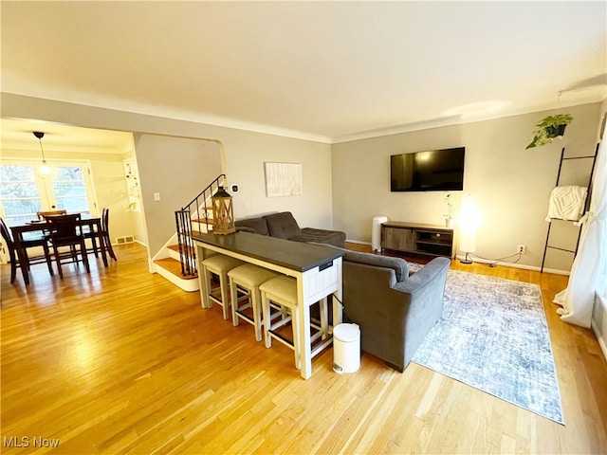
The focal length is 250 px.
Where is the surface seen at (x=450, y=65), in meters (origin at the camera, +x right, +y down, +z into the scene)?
(1.30, -1.44, 2.21)

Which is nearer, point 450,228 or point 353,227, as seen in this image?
point 450,228

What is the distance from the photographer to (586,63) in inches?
88.0

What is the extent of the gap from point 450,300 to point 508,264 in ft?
6.28

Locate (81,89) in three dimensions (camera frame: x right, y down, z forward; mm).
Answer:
(-2191, -1359, 2447)

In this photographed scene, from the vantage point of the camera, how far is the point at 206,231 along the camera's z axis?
3748mm

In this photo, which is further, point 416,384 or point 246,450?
point 416,384

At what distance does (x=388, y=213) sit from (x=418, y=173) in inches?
38.7

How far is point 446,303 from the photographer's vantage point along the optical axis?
2.90 m

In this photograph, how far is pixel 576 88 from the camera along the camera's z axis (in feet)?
9.17

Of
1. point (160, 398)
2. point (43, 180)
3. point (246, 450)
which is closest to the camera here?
point (246, 450)

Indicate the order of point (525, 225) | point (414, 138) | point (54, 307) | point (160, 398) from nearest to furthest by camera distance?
point (160, 398)
point (54, 307)
point (525, 225)
point (414, 138)

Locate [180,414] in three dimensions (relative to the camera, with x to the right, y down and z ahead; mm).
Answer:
(-798, 1217, 1614)

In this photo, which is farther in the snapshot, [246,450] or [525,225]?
[525,225]

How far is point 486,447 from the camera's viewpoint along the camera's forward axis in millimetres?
1355

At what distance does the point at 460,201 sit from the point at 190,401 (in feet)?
15.2

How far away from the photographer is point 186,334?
2.48m

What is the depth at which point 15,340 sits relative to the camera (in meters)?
2.43

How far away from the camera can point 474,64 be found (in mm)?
2199

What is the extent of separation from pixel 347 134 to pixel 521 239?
358 cm

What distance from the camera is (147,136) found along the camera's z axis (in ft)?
13.6

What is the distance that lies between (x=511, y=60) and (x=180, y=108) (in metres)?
3.49

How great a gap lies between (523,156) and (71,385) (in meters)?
5.75
